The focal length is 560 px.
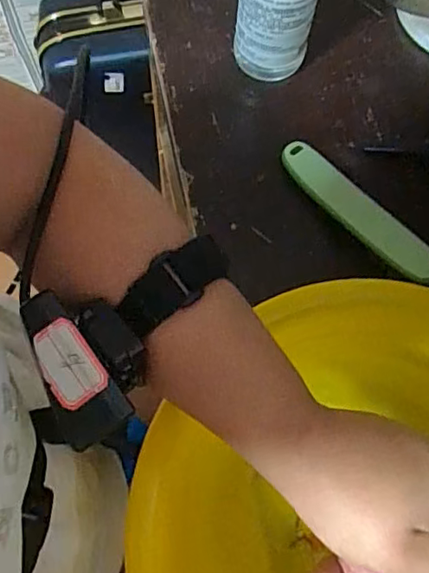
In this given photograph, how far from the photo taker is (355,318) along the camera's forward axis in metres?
0.366

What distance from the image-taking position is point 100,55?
2.849ft

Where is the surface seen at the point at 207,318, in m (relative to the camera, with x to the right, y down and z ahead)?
(-0.003, 0.014, 0.262)

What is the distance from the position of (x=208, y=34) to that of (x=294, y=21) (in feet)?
0.385

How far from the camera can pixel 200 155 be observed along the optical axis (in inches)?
19.73

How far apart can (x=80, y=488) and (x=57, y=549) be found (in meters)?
0.046

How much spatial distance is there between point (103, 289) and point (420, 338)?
21.9 cm

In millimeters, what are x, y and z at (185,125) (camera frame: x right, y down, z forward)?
(-27, -149, 506)

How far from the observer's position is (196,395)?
0.266m

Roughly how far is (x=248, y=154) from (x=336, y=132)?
0.087 metres

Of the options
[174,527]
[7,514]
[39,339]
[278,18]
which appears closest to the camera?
[7,514]

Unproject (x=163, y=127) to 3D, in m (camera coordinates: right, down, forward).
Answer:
(-0.064, -0.198, 0.680)

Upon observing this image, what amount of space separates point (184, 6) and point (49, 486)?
465 mm

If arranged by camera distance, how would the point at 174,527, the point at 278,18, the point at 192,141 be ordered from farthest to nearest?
the point at 192,141
the point at 278,18
the point at 174,527

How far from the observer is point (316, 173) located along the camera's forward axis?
0.480 metres

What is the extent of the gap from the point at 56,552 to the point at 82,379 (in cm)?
12.0

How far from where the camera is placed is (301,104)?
514 mm

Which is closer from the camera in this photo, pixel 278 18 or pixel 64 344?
pixel 64 344

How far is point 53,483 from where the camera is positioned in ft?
1.010

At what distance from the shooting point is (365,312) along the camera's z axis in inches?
14.30

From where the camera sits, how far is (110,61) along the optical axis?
0.871 meters

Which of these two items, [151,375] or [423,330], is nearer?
[151,375]
